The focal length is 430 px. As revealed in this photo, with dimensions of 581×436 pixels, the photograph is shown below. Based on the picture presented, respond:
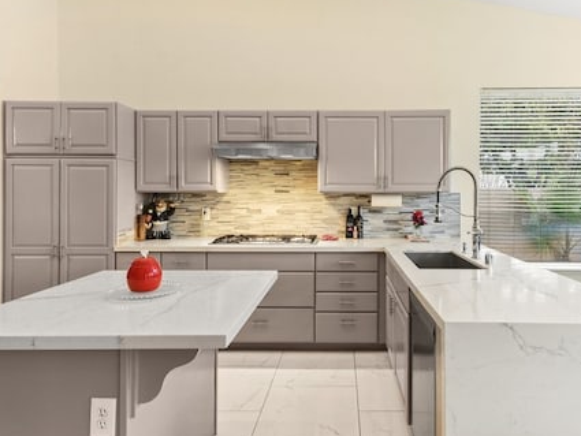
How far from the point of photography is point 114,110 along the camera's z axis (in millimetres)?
3679

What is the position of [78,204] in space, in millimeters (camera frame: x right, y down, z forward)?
(-1731, -126, 3753)

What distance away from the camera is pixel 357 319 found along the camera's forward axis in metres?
3.58

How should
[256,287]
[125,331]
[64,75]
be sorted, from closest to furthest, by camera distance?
1. [125,331]
2. [256,287]
3. [64,75]

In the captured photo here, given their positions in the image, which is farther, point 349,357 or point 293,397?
point 349,357

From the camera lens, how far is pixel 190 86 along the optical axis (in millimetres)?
4173

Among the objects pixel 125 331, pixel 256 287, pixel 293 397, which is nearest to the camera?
pixel 125 331

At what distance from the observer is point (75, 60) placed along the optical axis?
4.27 m

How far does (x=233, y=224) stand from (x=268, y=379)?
5.13ft

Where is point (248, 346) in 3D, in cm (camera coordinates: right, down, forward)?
(-34, 107, 371)

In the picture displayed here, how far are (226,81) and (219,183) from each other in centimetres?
103

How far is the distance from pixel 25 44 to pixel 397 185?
3512 millimetres

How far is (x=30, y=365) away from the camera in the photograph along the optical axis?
1542 millimetres

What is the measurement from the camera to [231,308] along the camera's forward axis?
5.38ft

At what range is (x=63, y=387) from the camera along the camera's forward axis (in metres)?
1.54

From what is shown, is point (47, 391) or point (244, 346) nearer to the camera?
point (47, 391)

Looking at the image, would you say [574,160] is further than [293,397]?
Yes

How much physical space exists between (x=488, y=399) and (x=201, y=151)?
124 inches

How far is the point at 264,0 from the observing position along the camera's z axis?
4005 mm

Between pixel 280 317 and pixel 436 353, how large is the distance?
220 cm

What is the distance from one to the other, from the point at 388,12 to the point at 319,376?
10.7 feet

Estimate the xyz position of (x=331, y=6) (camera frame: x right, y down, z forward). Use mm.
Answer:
(397, -2029, 3922)

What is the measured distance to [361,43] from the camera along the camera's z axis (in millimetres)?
3921
